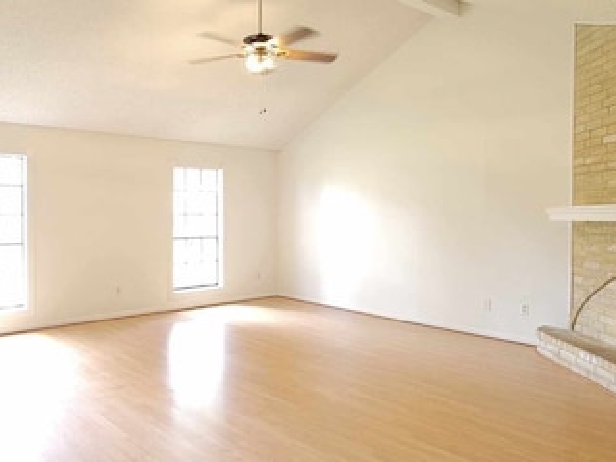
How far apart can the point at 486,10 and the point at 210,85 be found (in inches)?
124

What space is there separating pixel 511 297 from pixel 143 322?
438 cm

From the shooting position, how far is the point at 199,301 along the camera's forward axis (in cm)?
789

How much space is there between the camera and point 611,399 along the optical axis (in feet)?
14.5

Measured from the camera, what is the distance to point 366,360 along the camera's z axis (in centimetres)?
523

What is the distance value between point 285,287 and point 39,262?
4094 millimetres

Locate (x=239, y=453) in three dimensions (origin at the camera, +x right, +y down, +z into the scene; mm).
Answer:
(-419, 1318, 3154)

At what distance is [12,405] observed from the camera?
12.1ft

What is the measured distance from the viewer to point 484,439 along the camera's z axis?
3.54 meters

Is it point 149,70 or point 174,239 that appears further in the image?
point 174,239

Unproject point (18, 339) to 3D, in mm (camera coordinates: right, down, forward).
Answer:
(-3239, 1216, 5578)

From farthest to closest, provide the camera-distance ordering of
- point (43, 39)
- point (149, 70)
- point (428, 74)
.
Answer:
1. point (428, 74)
2. point (149, 70)
3. point (43, 39)

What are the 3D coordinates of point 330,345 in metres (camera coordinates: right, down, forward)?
(0.21, 1.22, 5.78)

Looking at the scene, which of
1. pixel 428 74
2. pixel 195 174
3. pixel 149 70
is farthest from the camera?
pixel 195 174

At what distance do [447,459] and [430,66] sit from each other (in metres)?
4.81

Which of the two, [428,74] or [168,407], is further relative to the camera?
[428,74]

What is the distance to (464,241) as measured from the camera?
21.4 feet

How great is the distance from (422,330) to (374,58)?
137 inches

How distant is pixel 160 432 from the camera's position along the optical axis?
3.37 m

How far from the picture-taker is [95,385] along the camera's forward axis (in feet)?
13.7

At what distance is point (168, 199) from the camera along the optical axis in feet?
24.4

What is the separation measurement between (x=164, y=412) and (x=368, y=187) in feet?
15.3

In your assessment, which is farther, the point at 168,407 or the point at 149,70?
the point at 149,70
